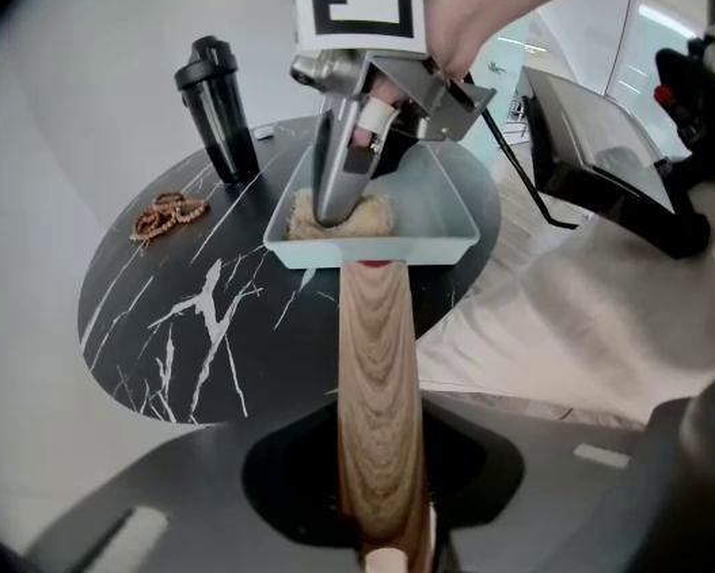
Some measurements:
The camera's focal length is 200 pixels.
<question>how far away is pixel (461, 223) from the camera in this shot
(in centimeters) Roughly is fine.</question>
<answer>16 cm.</answer>
<question>How far off is pixel (441, 257) from whoever took this picture, in centimeters? Roughly is fine.</question>
<answer>15 cm.</answer>
<question>Where along the depth axis is pixel (371, 170), counting from the camera, in centimeters? Roughly is fine.</question>
<answer>14 cm.</answer>
<question>Find the distance between pixel (514, 228) and the camera. (in centimeters) Roughly is fine.</question>
<answer>120 cm.</answer>
<question>Give the depth of pixel (231, 306) relative to the camera. (in centimeters) Roughly is fine.</question>
<answer>16 cm.</answer>
<question>Which is farther out, pixel (380, 170) or pixel (258, 174)?</question>
<answer>Pixel (258, 174).</answer>
